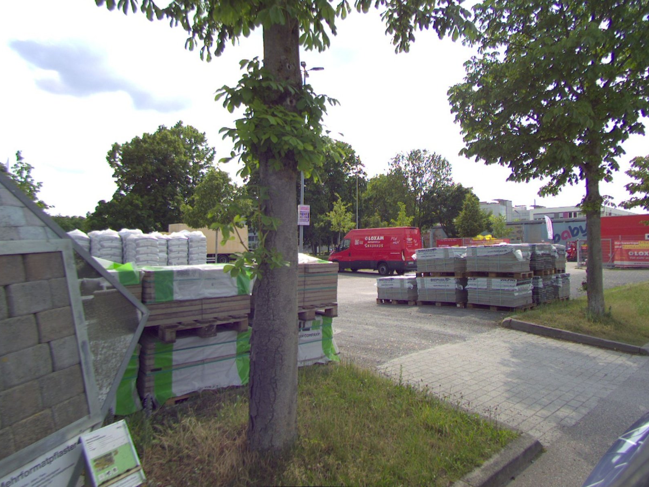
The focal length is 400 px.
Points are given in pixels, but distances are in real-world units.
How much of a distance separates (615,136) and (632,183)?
10173 millimetres

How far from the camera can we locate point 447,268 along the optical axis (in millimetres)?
9554

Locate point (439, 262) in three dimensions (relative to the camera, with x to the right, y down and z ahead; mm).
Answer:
(2717, 429, 9698)

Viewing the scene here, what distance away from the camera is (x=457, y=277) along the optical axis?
9.47 metres

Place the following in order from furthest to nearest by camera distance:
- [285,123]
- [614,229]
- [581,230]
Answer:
[581,230], [614,229], [285,123]

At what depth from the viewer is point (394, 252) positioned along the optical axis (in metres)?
22.0

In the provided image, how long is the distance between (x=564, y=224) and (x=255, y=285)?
91.2 metres

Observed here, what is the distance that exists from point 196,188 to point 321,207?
47202 mm

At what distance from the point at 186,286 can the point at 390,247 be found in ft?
63.4

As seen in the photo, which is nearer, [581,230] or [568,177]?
[568,177]

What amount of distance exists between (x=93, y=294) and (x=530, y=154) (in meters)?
7.19

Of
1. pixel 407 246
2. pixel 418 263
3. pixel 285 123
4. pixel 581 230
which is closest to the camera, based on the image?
pixel 285 123

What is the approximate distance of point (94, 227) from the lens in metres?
47.3

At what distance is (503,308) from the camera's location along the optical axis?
29.7 feet

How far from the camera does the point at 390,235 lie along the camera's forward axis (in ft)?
73.1

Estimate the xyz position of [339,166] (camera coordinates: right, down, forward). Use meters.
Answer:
(2.46, -12.50, 67.85)

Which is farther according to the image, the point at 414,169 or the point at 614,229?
the point at 414,169

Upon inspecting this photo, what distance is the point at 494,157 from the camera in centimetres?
812

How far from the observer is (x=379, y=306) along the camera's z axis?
33.4 feet

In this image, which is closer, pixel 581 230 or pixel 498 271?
pixel 498 271

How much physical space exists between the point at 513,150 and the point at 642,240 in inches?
1080

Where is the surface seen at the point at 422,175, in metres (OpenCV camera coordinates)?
(16.72, -11.20, 69.47)

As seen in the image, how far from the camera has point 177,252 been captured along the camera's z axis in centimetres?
1639
